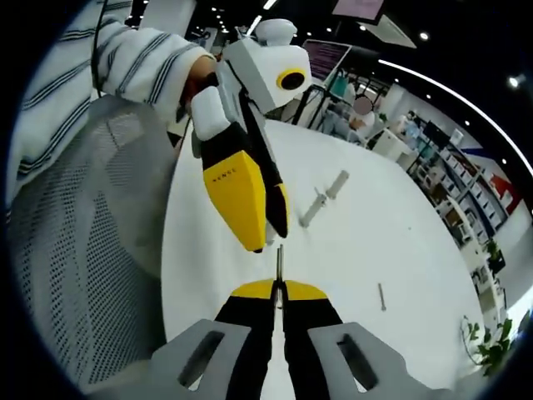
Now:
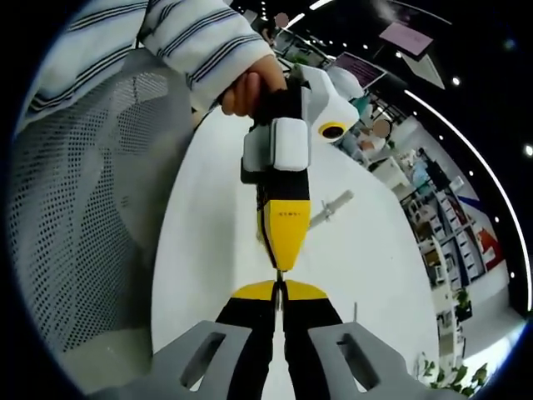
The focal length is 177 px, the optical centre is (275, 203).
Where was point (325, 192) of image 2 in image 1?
[321, 179]
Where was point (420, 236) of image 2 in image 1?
[436, 199]
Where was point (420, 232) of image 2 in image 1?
[435, 195]
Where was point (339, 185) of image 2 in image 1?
[333, 169]
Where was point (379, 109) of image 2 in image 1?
[361, 86]
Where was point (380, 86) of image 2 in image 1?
[353, 63]
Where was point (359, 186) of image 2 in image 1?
[355, 164]
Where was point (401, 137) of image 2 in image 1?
[390, 107]
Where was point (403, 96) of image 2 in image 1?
[379, 66]
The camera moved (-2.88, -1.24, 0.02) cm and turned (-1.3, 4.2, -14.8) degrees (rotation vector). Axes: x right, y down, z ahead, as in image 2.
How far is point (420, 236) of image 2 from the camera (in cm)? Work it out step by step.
In image 1: (436, 199)
Lens distortion: too large to triangulate
Depth by eye: about 352.0 cm
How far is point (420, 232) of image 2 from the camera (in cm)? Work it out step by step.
In image 1: (435, 195)
Lens distortion: too large to triangulate
Depth by eye: about 351.5 cm
